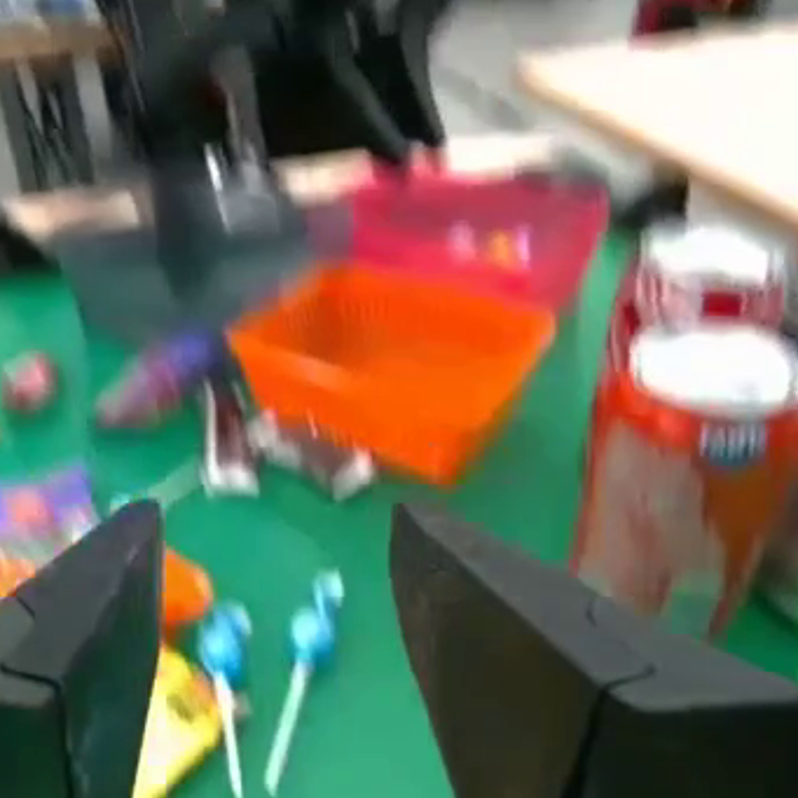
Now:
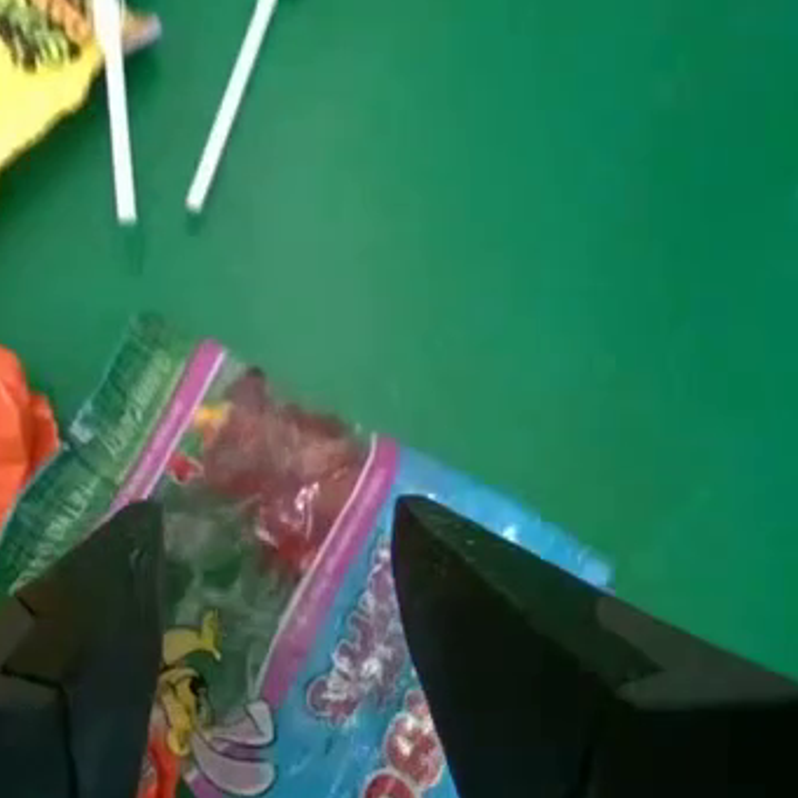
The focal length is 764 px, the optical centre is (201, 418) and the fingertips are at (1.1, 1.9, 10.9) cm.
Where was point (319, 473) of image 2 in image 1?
out of view
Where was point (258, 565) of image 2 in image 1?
out of view
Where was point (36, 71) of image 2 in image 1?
[193, 727]
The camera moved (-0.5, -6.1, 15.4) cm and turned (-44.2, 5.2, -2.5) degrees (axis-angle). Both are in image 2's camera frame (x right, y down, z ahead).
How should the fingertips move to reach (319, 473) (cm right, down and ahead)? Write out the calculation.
Match in image 1: out of view, so can't triangulate
Estimated depth ≈ 12.8 cm
Right of the camera = (x - centre x) * depth / focal length = (319 - 201) * 12.8 / 764 = 2.0 cm
Down from the camera = (y - centre y) * depth / focal length = (473 - 418) * 12.8 / 764 = 0.9 cm
Offset = (right, down, depth) - fingertips = (2.0, 0.9, 12.8) - (1.1, 1.9, 10.9) = (0.9, -1.0, 1.9) cm
Is that point where the fingertips would close? no
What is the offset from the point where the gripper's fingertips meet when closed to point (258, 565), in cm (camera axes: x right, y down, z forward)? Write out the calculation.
Match in image 1: out of view, so can't triangulate
Estimated depth ≈ 12.4 cm
Right of the camera = (x - centre x) * depth / focal length = (258 - 201) * 12.4 / 764 = 0.9 cm
Down from the camera = (y - centre y) * depth / focal length = (565 - 418) * 12.4 / 764 = 2.4 cm
Offset = (right, down, depth) - fingertips = (0.9, 2.4, 12.4) - (1.1, 1.9, 10.9) = (-0.2, 0.5, 1.5) cm
Is that point where the fingertips would close? maybe
